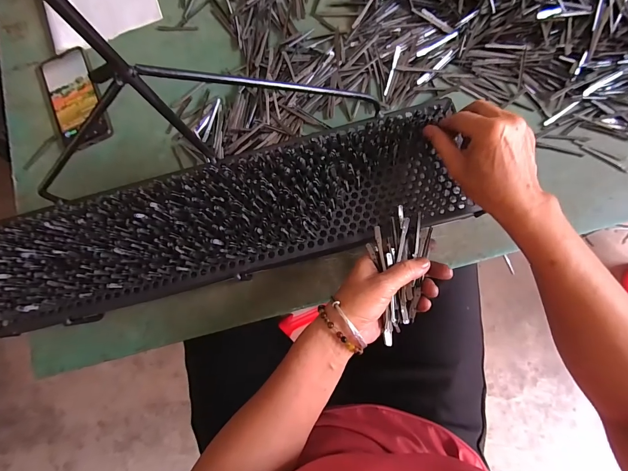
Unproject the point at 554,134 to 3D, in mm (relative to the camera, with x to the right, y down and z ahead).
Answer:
(325, -136, 421)

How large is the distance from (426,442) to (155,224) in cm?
39.3

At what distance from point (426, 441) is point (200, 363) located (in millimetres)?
342

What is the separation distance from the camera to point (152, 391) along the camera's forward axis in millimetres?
1039

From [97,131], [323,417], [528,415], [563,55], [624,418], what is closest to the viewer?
[624,418]

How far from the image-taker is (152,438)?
1025 mm

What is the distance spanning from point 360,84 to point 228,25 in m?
0.228

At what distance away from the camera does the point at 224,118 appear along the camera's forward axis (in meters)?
0.462

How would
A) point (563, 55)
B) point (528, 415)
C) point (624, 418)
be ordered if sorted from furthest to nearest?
point (528, 415), point (563, 55), point (624, 418)

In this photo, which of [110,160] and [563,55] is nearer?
[563,55]

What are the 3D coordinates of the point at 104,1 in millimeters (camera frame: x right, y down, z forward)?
(-337, -378, 507)

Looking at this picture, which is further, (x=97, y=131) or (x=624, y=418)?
(x=97, y=131)

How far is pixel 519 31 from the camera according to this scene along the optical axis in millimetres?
421

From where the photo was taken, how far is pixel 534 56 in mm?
430

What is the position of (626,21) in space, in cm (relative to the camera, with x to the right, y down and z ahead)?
(39.7, -27.2, 39.3)

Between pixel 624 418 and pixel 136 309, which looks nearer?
pixel 624 418

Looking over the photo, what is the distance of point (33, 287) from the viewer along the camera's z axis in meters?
0.368

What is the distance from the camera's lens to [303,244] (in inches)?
14.33

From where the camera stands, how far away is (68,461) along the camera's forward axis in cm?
107.9

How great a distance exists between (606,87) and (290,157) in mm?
435

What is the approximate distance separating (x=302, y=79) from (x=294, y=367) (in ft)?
1.252

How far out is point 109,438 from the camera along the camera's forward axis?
105.6 centimetres

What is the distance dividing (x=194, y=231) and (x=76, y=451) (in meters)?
1.212
